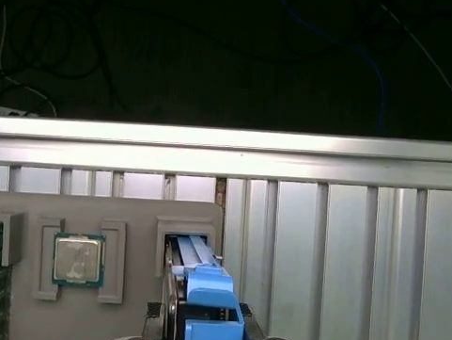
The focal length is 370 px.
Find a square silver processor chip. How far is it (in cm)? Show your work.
Location: (79, 259)
Edge pixels: (52, 258), (102, 261)
Size in pixels = √((102 − 52)² + (261 − 258)²) = 50 px
Physical size ≈ 3.6 cm
Depth = focal length × physical size ÷ size in pixels = 370 × 3.6 ÷ 50 = 26.6 cm
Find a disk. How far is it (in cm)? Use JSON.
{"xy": [203, 317], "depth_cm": 13.1}
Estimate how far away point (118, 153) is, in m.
0.288
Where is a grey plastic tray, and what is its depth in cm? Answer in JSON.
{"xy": [133, 218], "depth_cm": 27.8}
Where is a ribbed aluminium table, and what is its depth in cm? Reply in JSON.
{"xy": [350, 255], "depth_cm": 29.1}
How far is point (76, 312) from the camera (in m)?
0.276
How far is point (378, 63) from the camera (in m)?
1.138
